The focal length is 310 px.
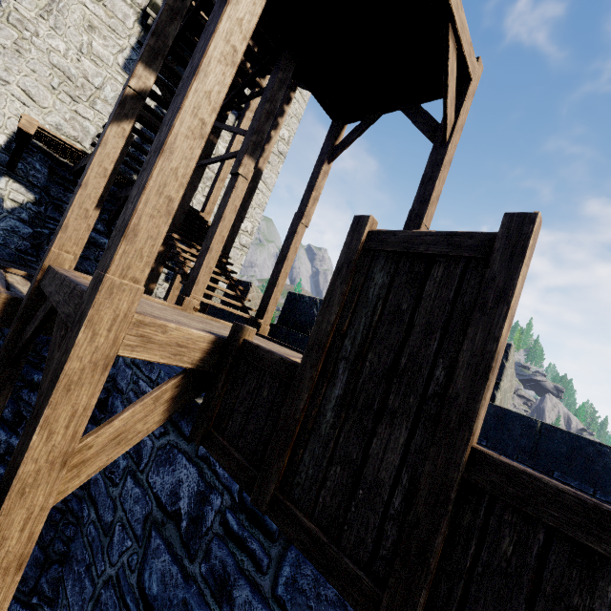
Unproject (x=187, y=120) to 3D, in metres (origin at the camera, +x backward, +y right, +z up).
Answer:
(-2.25, -0.87, 1.36)

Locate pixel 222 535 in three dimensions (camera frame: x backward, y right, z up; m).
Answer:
(-2.31, -0.63, -1.74)

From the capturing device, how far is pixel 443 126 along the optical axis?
5242mm

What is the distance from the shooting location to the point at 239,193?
5926mm

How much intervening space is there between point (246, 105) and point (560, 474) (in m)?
12.7

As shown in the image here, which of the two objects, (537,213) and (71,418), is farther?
(71,418)

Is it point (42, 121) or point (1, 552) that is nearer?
point (1, 552)

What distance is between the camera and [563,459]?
3783mm

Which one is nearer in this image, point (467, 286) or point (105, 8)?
point (467, 286)

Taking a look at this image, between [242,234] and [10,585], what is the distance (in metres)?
13.4

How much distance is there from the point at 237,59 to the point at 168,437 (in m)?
3.51

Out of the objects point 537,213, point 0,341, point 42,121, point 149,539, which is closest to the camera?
point 537,213

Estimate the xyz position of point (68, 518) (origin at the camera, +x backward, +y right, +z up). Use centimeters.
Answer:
(-389, -302, -271)

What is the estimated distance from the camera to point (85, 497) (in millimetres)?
3912

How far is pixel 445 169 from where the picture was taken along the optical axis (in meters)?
5.29

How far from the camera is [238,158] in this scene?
5.95 meters

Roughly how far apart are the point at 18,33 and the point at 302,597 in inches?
536

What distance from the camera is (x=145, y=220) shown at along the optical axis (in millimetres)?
2178

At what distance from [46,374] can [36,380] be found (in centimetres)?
293

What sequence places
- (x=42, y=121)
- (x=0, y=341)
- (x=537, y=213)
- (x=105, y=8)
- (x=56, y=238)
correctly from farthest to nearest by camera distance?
(x=105, y=8) → (x=42, y=121) → (x=0, y=341) → (x=56, y=238) → (x=537, y=213)

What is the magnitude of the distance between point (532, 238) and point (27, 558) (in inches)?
145

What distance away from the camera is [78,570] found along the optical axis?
137 inches

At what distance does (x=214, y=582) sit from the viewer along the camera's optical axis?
2.23 meters
